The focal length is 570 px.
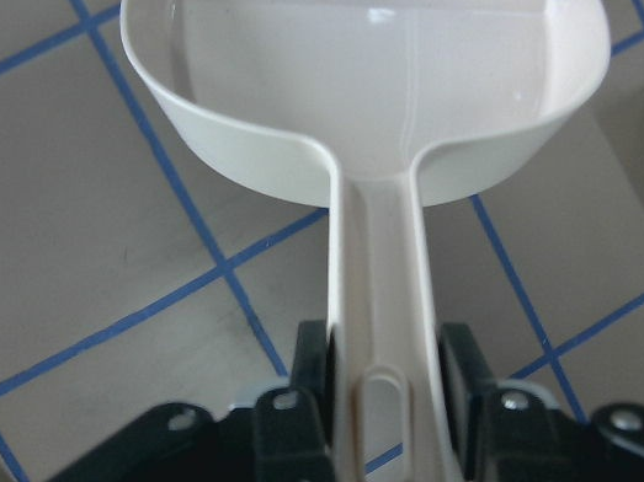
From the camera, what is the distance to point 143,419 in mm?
101

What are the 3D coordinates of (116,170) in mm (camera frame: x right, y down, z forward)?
(-177, -61, 496)

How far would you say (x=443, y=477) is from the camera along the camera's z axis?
128 millimetres

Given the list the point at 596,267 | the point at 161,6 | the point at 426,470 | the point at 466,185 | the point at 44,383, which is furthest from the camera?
the point at 596,267

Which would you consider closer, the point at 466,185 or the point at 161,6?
the point at 466,185

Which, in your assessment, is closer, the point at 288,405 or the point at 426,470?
the point at 288,405

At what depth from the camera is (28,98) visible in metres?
0.48

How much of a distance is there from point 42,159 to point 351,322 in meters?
0.42

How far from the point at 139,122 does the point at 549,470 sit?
47.3 centimetres

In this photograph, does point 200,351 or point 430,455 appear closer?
point 430,455

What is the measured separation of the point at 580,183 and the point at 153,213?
0.41 metres

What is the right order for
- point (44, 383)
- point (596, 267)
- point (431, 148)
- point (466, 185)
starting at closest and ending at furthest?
point (431, 148), point (466, 185), point (44, 383), point (596, 267)

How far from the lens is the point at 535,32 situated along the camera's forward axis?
26.3 cm

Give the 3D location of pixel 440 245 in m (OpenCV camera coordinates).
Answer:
(0.113, 0.004, 0.540)

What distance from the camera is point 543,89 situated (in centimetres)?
26.0

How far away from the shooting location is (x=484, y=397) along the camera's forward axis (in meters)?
0.11

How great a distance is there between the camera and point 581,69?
231 millimetres

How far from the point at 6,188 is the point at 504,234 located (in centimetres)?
44.7

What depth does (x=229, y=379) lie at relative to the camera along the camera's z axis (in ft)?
1.68

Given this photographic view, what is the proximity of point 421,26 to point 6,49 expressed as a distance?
1.203 feet

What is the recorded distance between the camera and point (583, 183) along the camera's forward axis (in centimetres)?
56.2

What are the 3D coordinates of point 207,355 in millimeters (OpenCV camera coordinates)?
(-101, 102, 512)

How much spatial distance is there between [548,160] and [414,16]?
346 millimetres
